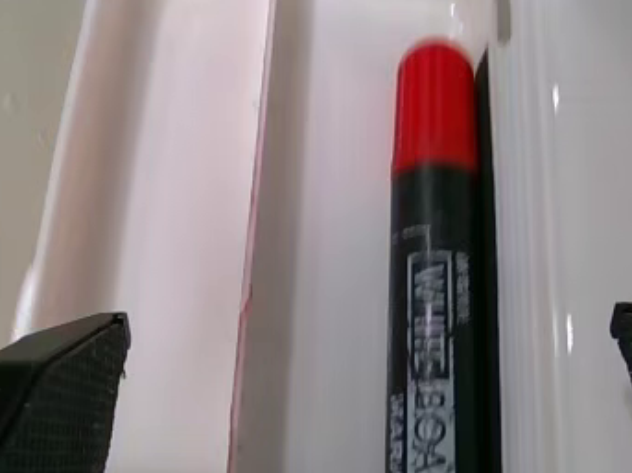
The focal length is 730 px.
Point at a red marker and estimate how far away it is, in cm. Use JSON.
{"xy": [439, 433], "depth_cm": 12.4}
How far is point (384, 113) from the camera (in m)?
0.165
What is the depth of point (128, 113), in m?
0.167
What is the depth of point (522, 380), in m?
0.134
